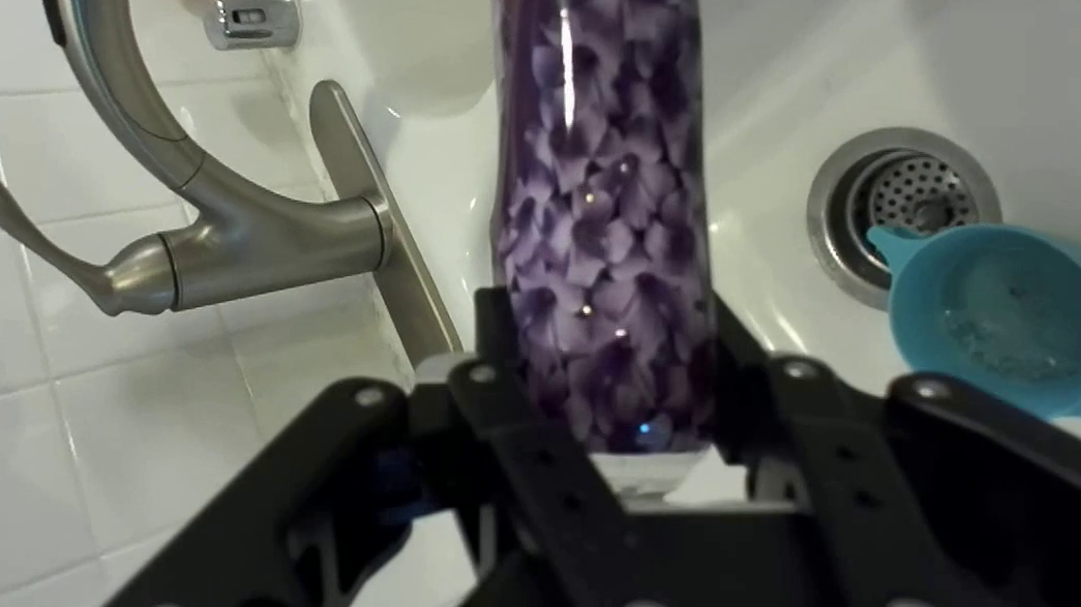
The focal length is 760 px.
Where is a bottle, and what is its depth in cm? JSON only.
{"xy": [604, 174], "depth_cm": 13.5}
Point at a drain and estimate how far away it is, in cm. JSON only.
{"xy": [899, 199], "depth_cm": 42.8}
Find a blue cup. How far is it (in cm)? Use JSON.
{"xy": [998, 313], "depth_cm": 38.1}
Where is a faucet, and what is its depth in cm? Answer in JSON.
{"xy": [269, 249], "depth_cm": 47.9}
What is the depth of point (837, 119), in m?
0.450
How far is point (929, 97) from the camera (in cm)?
41.0
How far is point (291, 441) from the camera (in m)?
0.108
